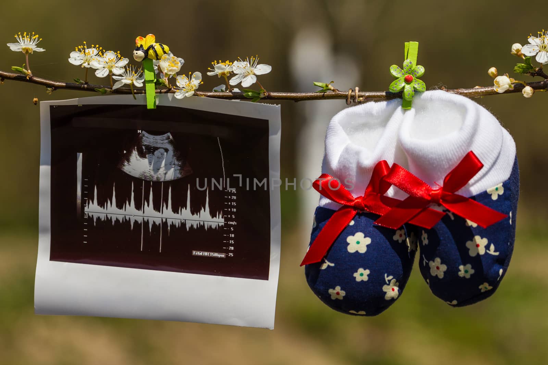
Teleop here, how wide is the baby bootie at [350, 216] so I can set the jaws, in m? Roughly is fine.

0.05 m

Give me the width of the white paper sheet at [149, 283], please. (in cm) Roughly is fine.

12 cm

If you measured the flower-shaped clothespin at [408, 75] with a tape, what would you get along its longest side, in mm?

29 mm

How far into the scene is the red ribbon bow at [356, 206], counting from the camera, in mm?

295 mm

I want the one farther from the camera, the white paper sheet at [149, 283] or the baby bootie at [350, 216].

the white paper sheet

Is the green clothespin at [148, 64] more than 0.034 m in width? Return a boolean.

false

